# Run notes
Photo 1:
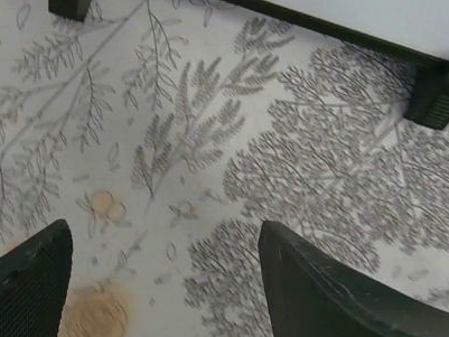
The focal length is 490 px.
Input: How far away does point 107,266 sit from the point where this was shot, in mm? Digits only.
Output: 206
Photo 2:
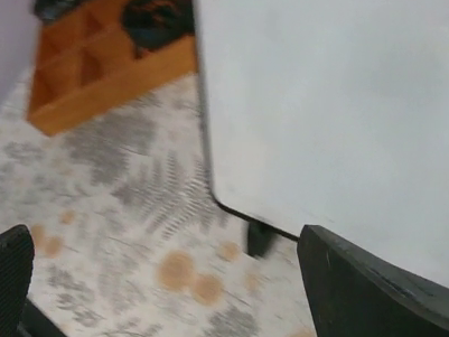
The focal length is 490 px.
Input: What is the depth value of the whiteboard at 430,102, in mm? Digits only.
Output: 277
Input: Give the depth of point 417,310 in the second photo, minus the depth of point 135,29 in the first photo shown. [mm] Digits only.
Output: -133
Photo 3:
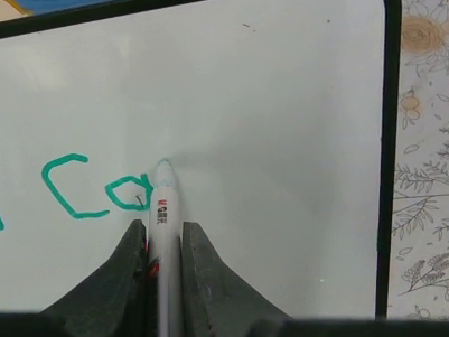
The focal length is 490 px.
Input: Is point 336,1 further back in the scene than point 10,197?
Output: No.
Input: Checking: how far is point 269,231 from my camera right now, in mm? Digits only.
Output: 224
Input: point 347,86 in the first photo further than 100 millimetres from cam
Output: Yes.
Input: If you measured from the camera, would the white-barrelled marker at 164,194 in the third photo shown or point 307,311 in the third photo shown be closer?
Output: white-barrelled marker at 164,194 in the third photo shown
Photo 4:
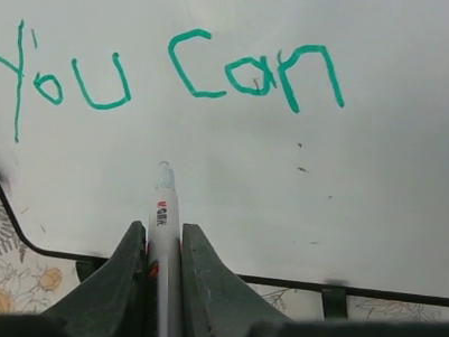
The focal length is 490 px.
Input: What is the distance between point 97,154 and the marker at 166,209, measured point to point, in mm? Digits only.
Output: 134
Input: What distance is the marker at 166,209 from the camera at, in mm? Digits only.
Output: 156
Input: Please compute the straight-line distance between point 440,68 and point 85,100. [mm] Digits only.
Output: 170
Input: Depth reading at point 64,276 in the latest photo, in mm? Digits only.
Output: 354
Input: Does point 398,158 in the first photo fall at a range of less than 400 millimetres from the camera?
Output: Yes.
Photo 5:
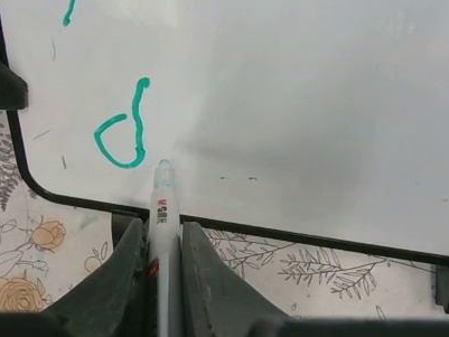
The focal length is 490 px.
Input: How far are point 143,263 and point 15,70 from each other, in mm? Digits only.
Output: 149
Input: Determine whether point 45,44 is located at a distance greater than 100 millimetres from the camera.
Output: Yes.
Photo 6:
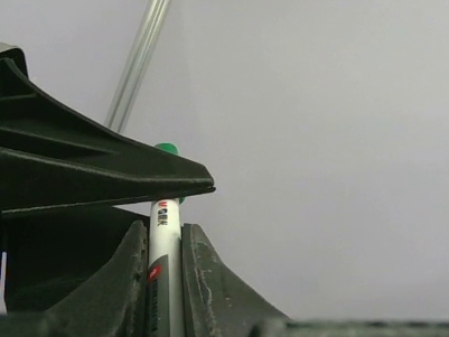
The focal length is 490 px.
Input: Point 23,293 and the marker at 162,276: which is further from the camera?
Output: point 23,293
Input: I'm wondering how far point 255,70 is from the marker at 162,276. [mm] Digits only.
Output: 794
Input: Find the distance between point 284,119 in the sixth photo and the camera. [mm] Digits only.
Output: 826
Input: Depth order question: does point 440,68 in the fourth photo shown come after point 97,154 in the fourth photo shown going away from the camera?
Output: No.
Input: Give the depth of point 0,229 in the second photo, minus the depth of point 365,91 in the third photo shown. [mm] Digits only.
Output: 403
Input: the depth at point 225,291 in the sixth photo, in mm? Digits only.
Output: 90
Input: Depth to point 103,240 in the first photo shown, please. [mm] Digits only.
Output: 207
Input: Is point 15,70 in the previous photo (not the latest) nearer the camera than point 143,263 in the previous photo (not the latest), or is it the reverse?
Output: point 143,263 in the previous photo (not the latest)
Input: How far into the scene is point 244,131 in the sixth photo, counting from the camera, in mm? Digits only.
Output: 854
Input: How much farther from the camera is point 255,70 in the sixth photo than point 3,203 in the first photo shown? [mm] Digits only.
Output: 663
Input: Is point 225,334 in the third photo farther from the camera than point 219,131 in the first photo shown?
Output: No.
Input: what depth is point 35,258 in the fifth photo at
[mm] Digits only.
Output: 258
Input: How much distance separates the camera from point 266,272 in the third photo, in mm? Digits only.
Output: 236
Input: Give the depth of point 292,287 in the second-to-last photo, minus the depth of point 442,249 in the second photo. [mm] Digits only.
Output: -58
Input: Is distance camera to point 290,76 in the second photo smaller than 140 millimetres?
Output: No.
